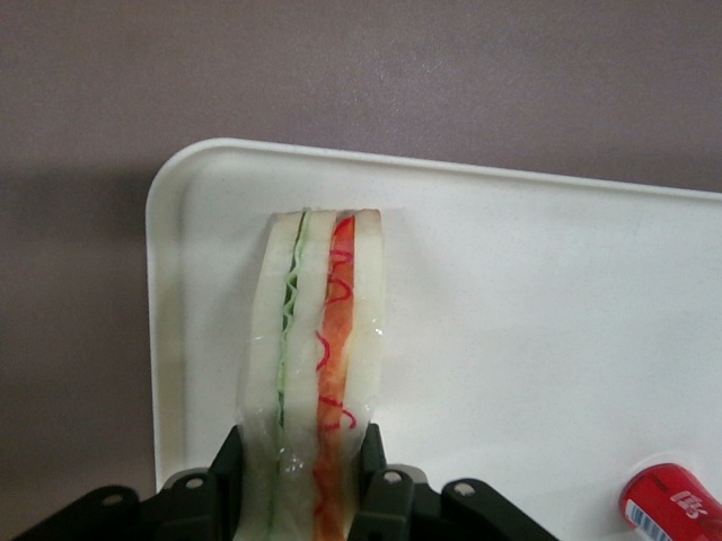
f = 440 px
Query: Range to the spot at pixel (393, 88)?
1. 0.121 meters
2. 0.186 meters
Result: 2.
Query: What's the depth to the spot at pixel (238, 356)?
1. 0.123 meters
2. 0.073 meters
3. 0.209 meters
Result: 3.
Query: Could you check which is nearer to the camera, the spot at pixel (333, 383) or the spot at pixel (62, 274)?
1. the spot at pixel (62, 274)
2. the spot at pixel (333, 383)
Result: 2.
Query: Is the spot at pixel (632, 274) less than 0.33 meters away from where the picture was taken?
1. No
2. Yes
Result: 2.
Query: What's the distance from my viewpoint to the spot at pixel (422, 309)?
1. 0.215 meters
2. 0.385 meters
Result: 1.
